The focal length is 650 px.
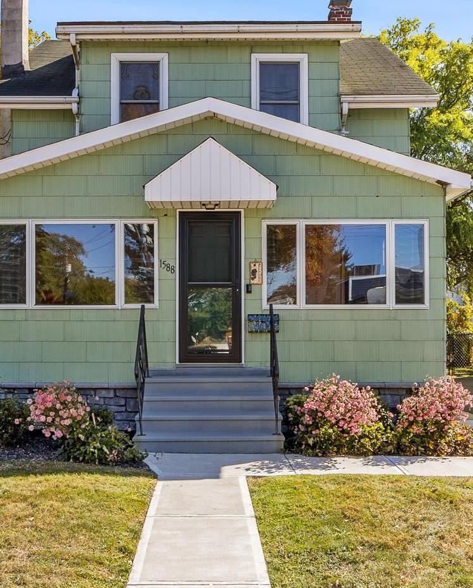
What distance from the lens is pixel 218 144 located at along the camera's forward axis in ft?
29.9

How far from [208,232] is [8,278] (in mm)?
3013

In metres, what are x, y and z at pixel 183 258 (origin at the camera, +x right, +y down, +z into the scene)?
(-0.78, -0.53, 9.63)

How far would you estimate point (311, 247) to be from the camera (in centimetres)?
967

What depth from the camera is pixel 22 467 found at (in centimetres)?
687

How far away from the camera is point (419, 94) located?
11661mm

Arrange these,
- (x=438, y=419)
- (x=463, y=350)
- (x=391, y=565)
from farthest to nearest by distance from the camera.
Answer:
(x=463, y=350) → (x=438, y=419) → (x=391, y=565)

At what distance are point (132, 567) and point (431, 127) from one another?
2017 cm

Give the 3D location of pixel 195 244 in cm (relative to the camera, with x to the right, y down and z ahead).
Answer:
(-61, -73, 969)

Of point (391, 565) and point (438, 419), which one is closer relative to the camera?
point (391, 565)

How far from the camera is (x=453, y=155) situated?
2194 centimetres

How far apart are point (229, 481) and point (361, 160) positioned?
17.0ft

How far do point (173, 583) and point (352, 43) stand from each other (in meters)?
12.8

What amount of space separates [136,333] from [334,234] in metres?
3.27

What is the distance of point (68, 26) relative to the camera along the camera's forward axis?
36.6ft

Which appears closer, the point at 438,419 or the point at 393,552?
the point at 393,552

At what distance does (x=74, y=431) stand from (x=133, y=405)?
1771 mm

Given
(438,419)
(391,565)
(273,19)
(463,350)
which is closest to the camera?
(391,565)

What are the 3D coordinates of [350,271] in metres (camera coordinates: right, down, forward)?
(1.69, -0.32, 9.67)

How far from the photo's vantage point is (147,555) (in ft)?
15.1

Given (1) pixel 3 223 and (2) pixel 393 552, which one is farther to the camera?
(1) pixel 3 223

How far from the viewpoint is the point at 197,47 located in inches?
454

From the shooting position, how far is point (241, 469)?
7.31 metres
